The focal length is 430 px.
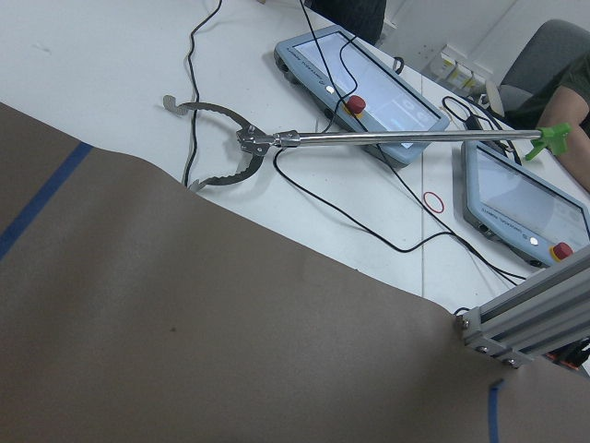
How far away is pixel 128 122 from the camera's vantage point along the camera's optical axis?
0.518 metres

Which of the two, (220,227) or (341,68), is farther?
(341,68)

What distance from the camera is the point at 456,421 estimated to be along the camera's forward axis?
0.347 meters

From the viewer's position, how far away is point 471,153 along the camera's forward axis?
78.7cm

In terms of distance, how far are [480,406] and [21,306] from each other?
0.357 meters

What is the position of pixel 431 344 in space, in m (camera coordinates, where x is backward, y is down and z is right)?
(-0.379, 0.107, 0.120)

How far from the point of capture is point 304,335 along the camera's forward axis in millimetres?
331

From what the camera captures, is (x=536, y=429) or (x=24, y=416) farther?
(x=536, y=429)

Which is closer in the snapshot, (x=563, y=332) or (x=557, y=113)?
(x=563, y=332)

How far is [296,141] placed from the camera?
582mm

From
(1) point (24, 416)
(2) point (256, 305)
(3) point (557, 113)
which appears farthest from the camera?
(3) point (557, 113)

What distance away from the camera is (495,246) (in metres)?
0.698

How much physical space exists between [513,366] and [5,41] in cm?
66.2

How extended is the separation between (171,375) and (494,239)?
0.591m

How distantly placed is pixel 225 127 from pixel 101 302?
355 millimetres

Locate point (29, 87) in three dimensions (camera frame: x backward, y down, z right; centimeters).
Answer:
(-48.3, -15.4, -30.1)

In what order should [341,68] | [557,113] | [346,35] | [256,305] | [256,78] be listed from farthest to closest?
1. [557,113]
2. [346,35]
3. [341,68]
4. [256,78]
5. [256,305]

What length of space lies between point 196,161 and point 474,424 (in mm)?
402

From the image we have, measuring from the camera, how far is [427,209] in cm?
68.0

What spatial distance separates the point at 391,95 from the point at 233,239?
53.9cm

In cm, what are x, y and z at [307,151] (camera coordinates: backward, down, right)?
(-63.2, -10.6, 1.8)

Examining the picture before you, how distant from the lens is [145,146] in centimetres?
50.7

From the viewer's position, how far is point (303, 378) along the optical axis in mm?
311
